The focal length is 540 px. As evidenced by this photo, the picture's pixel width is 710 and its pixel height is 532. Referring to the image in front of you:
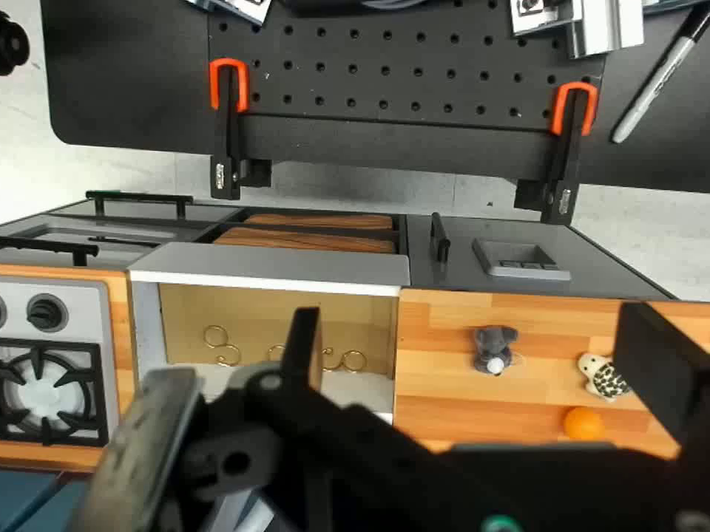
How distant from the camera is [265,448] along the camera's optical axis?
113 mm

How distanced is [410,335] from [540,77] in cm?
32.8

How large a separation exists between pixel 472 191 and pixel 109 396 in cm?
80.2

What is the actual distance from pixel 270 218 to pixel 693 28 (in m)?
0.824

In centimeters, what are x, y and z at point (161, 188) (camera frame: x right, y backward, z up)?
(-42.6, -122.1, 17.1)

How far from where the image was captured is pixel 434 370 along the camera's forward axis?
25.85 inches

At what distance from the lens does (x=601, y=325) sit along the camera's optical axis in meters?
0.620

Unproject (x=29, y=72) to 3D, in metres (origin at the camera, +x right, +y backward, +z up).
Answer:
(-0.695, -1.199, 0.416)

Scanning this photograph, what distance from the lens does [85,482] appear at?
78.7 centimetres

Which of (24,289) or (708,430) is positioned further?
(24,289)

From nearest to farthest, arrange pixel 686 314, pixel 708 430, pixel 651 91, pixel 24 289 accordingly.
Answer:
pixel 708 430 → pixel 651 91 → pixel 686 314 → pixel 24 289

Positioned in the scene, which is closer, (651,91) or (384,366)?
(651,91)

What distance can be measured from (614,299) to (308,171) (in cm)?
75.0

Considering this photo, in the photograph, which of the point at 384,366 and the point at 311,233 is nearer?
the point at 384,366

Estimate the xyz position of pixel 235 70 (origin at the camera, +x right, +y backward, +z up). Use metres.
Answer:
(-0.100, -0.464, 0.165)

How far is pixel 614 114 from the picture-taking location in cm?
45.8

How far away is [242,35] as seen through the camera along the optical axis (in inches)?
18.18

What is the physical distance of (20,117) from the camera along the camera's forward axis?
4.031 ft

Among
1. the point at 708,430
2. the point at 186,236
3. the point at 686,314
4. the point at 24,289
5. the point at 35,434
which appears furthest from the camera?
the point at 186,236

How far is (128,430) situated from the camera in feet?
0.328

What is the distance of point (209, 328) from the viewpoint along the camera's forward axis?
770 millimetres

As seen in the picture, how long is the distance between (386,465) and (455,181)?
113.4cm

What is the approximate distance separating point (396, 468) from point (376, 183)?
3.720 ft
